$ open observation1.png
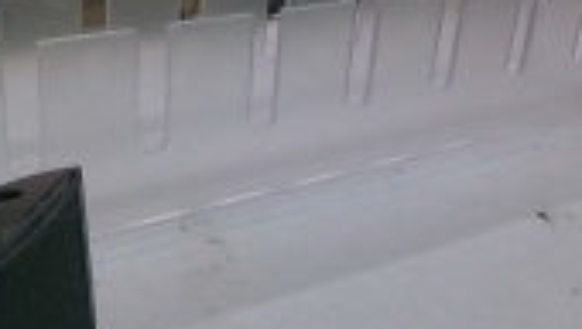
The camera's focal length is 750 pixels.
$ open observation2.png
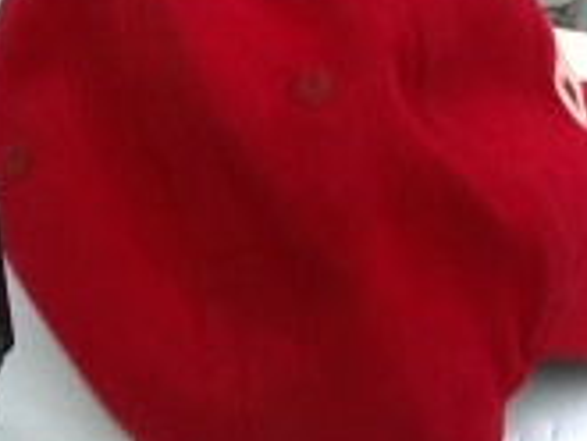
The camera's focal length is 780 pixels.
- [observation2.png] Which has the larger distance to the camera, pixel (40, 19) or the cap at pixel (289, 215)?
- Pixel (40, 19).
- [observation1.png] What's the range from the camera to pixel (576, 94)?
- 13.0 inches.
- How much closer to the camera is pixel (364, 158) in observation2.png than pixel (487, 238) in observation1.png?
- 4.4 inches.
